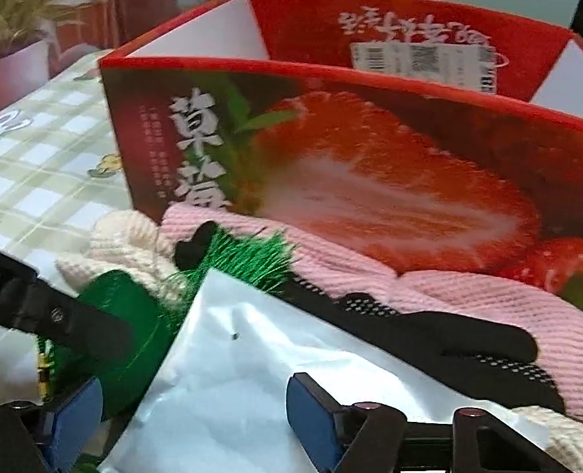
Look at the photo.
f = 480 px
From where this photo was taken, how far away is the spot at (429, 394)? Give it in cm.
roughly 16.1 centimetres
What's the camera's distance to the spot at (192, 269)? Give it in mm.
roughly 221 millimetres
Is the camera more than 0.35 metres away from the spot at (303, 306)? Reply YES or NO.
NO
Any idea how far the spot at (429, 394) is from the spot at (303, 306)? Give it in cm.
roughly 7.3 centimetres
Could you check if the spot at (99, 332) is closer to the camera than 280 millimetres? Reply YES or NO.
YES
